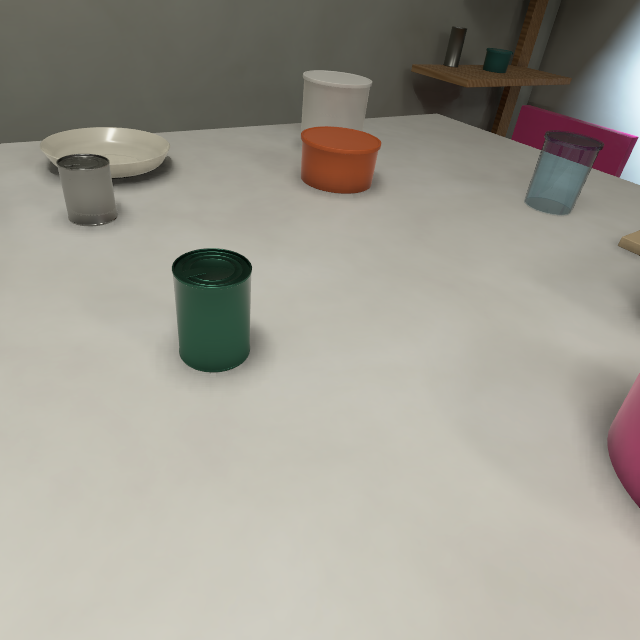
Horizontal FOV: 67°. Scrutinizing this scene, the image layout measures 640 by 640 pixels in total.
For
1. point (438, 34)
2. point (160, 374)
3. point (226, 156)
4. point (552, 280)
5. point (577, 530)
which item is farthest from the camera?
point (438, 34)

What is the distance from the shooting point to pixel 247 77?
187.5 centimetres

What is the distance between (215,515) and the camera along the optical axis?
425 millimetres

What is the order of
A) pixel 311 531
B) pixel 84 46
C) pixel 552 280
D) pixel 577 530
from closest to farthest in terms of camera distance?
pixel 311 531 → pixel 577 530 → pixel 552 280 → pixel 84 46

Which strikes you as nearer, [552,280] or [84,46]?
[552,280]

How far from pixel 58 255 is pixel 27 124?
1091 mm

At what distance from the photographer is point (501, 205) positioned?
1.130 meters

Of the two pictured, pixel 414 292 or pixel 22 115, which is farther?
pixel 22 115

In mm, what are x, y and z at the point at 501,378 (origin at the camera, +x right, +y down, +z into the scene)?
(233, 75, 618)

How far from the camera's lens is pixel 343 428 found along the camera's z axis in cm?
52.2

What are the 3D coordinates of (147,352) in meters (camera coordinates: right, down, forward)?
(-0.211, 0.040, 0.589)

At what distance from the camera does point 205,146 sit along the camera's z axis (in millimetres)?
1258

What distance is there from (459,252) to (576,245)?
278mm

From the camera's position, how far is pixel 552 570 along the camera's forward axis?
1.366 ft

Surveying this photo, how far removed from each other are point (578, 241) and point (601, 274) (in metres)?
0.140

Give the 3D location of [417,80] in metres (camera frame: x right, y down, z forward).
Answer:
(0.481, -1.182, 2.374)

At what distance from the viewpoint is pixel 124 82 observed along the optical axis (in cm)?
163.9

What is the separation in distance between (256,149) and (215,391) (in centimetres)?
91.0

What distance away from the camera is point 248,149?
127.4cm

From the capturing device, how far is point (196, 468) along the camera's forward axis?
0.462m

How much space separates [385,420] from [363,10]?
6.680 ft

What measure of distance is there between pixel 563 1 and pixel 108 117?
8.302 ft

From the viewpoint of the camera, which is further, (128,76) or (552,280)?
(128,76)
